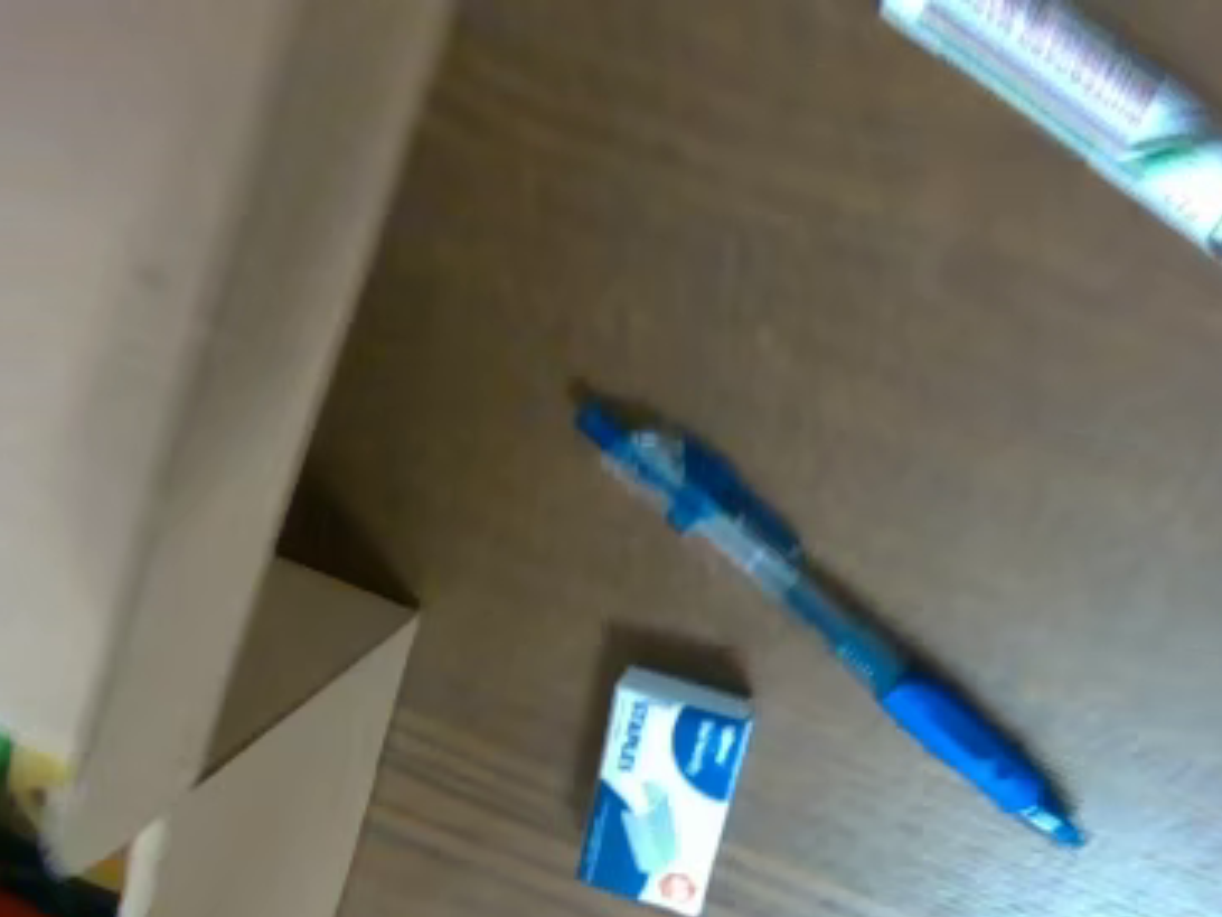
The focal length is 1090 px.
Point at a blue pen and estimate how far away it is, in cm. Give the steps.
Location: (689, 482)
Endpoints: (627, 425), (1071, 845)
Apparent size = √((1071 - 627)² + (845 - 425)²) = 611 px
True size ≈ 13.4 cm
Distance = focal length × true size / apparent size = 1090 × 13.4 / 611 = 23.9 cm
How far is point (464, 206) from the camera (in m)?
0.227
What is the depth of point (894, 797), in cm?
25.3
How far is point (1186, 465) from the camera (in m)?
0.220
